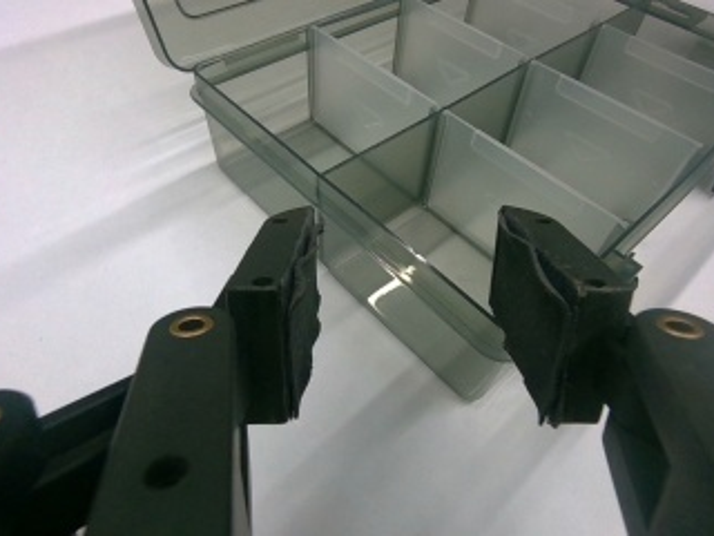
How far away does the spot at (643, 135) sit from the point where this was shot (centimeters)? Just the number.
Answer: 15.3
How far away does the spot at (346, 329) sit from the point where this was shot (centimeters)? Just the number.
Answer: 14.8
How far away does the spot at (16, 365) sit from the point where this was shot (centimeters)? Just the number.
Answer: 13.6
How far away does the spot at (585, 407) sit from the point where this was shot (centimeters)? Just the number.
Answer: 8.0
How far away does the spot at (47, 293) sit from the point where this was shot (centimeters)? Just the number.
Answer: 15.2
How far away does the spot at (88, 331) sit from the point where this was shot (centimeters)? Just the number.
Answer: 14.4
